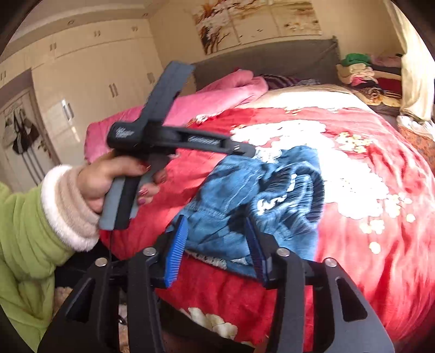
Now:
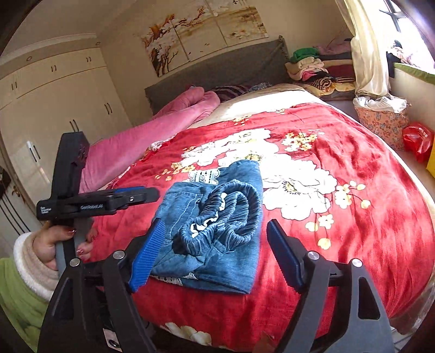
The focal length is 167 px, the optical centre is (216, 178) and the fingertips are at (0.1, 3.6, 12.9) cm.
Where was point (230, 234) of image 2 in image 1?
[300, 218]
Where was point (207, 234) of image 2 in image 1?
[278, 214]
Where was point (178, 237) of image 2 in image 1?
[237, 212]
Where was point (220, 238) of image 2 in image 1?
[284, 222]
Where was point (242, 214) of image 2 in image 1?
[306, 200]
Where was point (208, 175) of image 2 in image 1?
[267, 154]
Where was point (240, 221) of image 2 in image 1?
[304, 207]
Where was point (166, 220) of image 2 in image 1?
[220, 192]
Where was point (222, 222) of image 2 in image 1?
[294, 203]
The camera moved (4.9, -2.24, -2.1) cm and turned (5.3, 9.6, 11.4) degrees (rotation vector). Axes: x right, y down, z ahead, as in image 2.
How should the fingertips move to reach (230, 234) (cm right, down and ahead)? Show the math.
In image 1: (300, 218)
Lens distortion: too large to triangulate
Estimated depth ≈ 18.1 cm
Right of the camera ≈ 1.7 cm
Down from the camera ≈ 6.3 cm
From the fingertips = (right, down, depth) − fingertips = (1.7, 6.3, 18.1) − (0.1, 3.6, 12.9) = (1.6, 2.7, 5.2) cm
Between the fingers? no
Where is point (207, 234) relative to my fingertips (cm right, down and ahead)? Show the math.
In image 1: (278, 214)
Lens distortion: too large to triangulate
Estimated depth ≈ 18.5 cm
Right of the camera ≈ -1.0 cm
Down from the camera ≈ 6.5 cm
From the fingertips = (right, down, depth) − fingertips = (-1.0, 6.5, 18.5) − (0.1, 3.6, 12.9) = (-1.1, 2.9, 5.6) cm
Between the fingers? no
